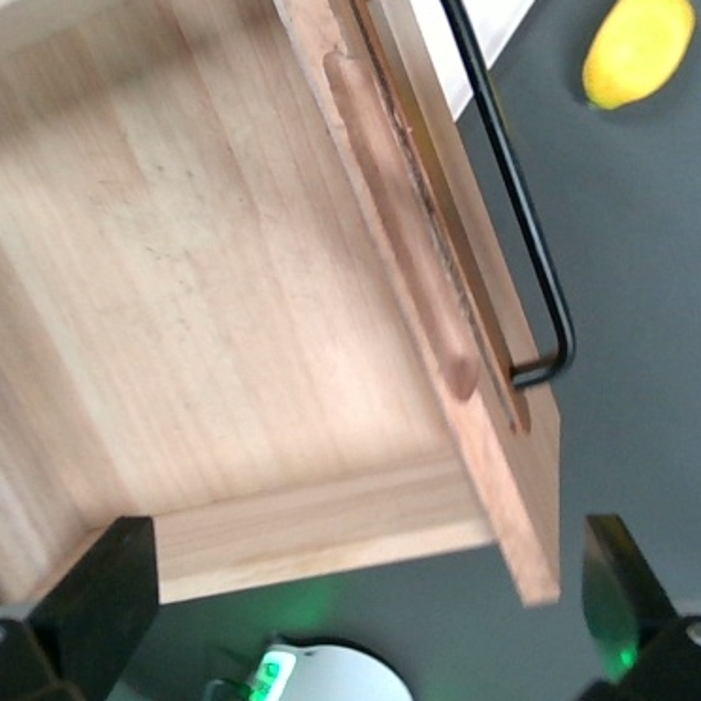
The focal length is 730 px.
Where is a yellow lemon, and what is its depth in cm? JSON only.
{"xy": [639, 42], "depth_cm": 44.3}
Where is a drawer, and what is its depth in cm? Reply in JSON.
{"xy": [176, 260], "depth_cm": 35.2}
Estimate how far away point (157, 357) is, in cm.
37.6
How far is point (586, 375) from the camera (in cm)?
57.2
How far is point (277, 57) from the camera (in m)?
0.30
